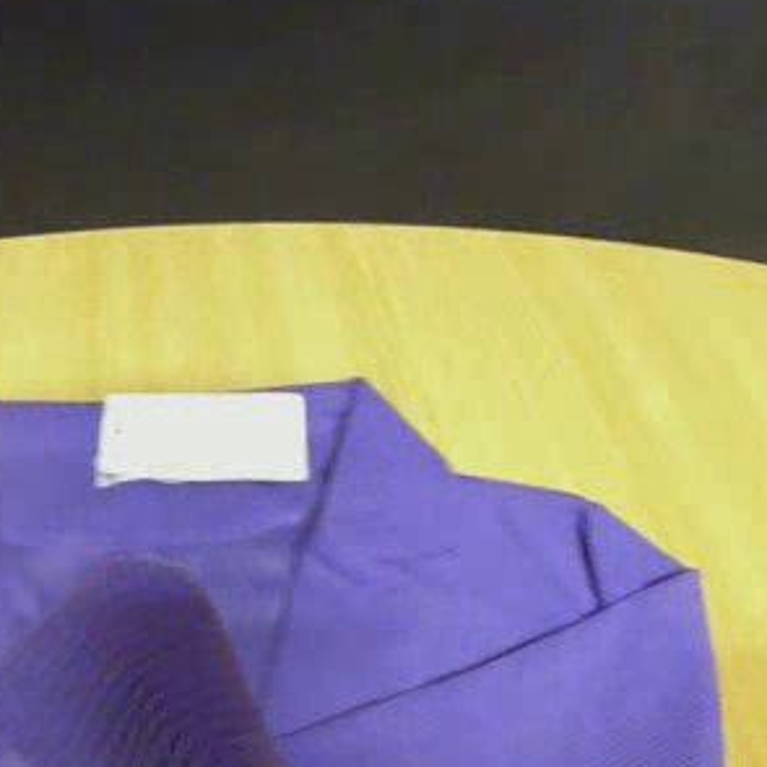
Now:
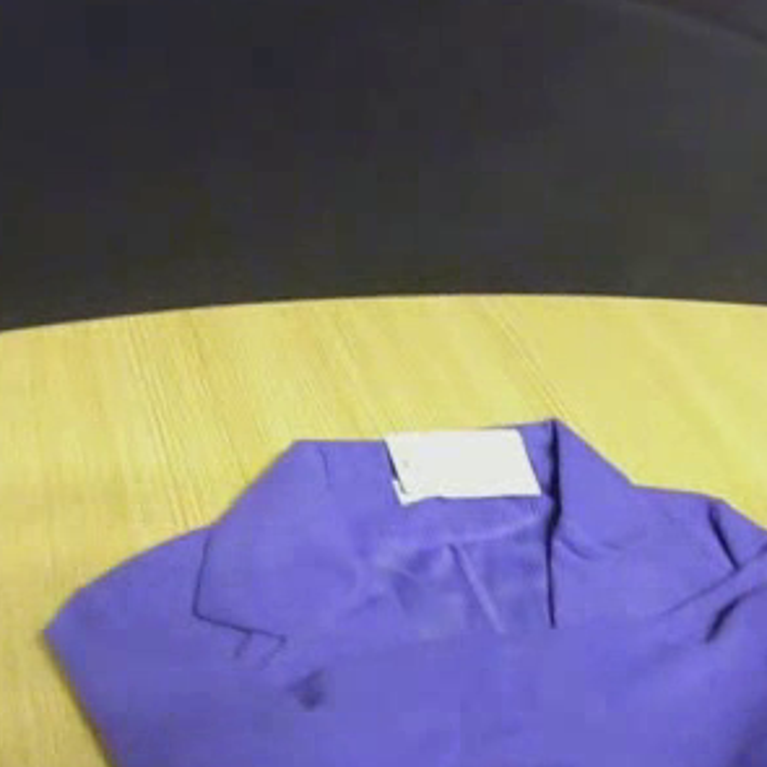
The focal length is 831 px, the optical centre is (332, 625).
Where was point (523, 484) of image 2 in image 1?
[288, 468]
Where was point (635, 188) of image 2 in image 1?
[525, 74]
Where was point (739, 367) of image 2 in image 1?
[699, 336]
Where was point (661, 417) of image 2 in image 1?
[561, 392]
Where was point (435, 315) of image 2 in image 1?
[269, 245]
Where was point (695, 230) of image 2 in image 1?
[632, 142]
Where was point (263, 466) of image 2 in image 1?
out of view
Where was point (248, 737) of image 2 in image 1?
out of view
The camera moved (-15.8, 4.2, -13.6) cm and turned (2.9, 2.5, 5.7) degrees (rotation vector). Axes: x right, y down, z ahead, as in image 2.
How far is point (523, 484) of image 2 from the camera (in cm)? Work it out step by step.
Same point in image 1: (288, 468)
Lens distortion: too large to triangulate
Depth by eye ≈ 49.1 cm
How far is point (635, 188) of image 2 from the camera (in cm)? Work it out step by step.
Same point in image 1: (525, 74)
Lens distortion: too large to triangulate
Depth by eye ≈ 47.3 cm
